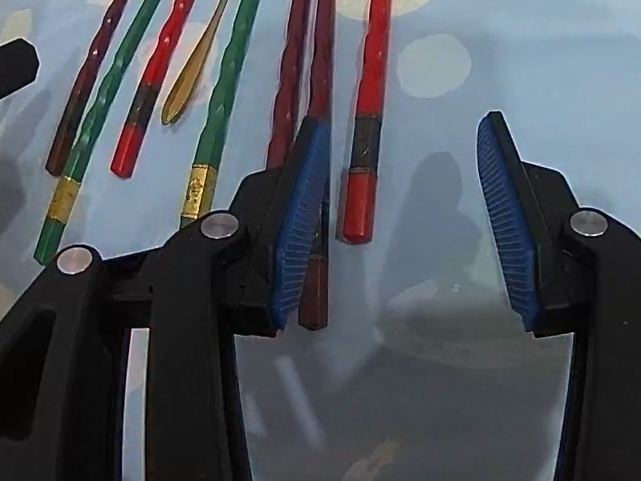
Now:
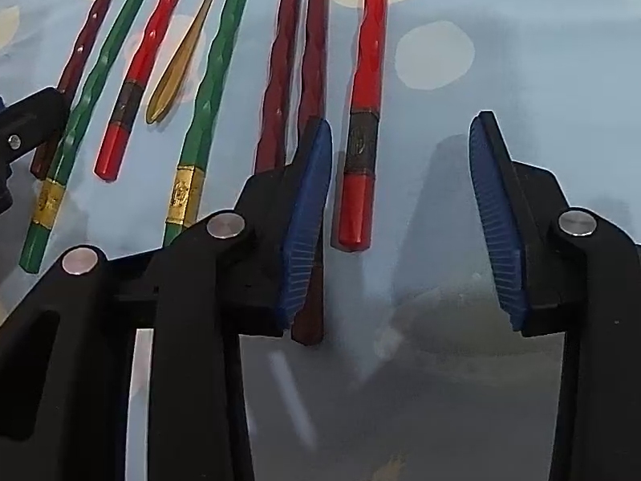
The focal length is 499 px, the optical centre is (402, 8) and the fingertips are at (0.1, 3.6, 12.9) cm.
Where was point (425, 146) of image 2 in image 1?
[422, 150]
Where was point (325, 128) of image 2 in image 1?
[322, 132]
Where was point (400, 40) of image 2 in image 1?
[402, 51]
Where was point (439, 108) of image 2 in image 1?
[436, 115]
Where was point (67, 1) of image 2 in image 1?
[80, 5]
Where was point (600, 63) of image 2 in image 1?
[588, 75]
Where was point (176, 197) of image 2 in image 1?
[190, 193]
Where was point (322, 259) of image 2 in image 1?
[326, 252]
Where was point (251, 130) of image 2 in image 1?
[262, 132]
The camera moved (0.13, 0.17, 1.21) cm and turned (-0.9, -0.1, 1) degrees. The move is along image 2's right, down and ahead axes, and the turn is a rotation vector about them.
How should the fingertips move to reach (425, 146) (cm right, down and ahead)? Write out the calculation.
Match in image 1: (422, 150)
Lens distortion: small
Corrected for the turn = (422, 150) rotated by (0.9, 0.1, -1) degrees = (425, 141)
Parallax in y = 141 - 146 = -5 px, too small to triangulate
Depth ≈ 13.4 cm
Right of the camera = (x - centre x) · depth / focal length = (425 - 402) · 13.4 / 499 = 0.6 cm
Down from the camera = (y - centre y) · depth / focal length = (146 - 8) · 13.4 / 499 = 3.7 cm
Offset = (right, down, depth) - fingertips = (0.6, 3.7, 13.4) - (0.1, 3.6, 12.9) = (0.5, 0.1, 0.5) cm
If I closed now, would that point be between the fingertips? yes
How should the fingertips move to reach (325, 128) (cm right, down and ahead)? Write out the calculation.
Match in image 1: (322, 132)
Lens distortion: too large to triangulate
Depth ≈ 11.7 cm
Right of the camera = (x - centre x) · depth / focal length = (325 - 402) · 11.7 / 499 = -1.8 cm
Down from the camera = (y - centre y) · depth / focal length = (128 - 8) · 11.7 / 499 = 2.8 cm
Offset = (right, down, depth) - fingertips = (-1.8, 2.8, 11.7) - (0.1, 3.6, 12.9) = (-1.9, -0.8, -1.2) cm
If I closed now, would that point be between the fingertips? maybe
